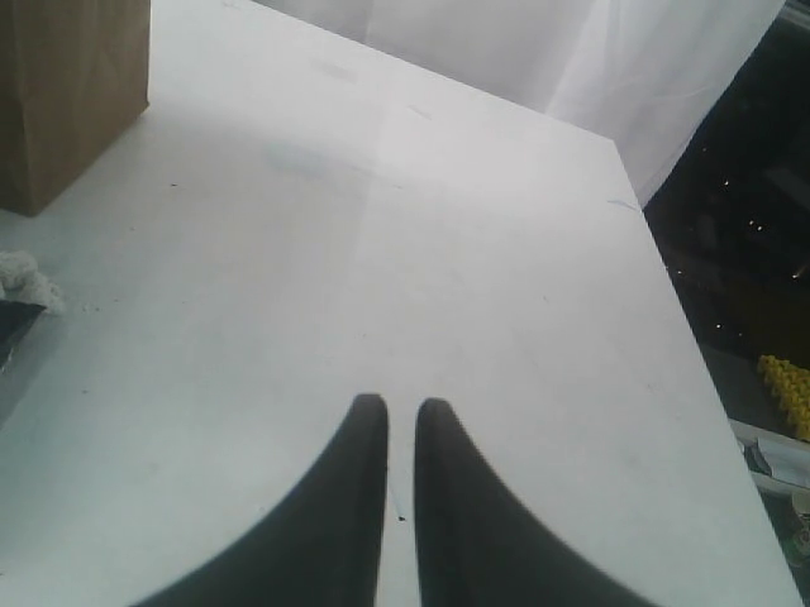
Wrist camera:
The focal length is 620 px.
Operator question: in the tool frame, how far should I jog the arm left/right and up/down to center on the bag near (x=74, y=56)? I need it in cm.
left 16.6 cm, then up 6.6 cm
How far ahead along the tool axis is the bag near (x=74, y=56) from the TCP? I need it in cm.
24.3 cm
